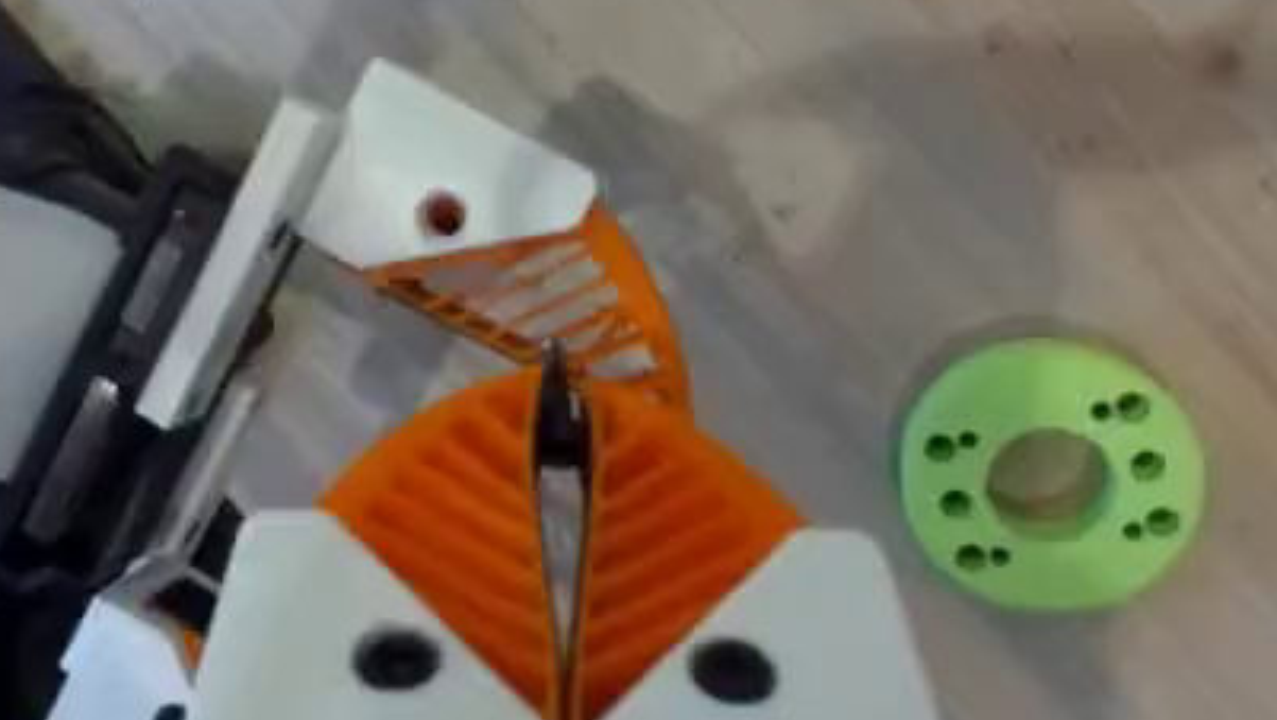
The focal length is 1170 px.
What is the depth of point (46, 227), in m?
0.226
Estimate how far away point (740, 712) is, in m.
0.127
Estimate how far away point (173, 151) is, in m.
0.228
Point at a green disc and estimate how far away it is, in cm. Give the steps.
Pixel: (1065, 552)
Endpoints: (1050, 339), (1050, 610)
Span in the image = 610 − 339 = 271 px
Real span ≈ 8.9 cm
Distance from the camera = focal length × real span ÷ span in the image = 1170 × 8.9 ÷ 271 = 38.4 cm
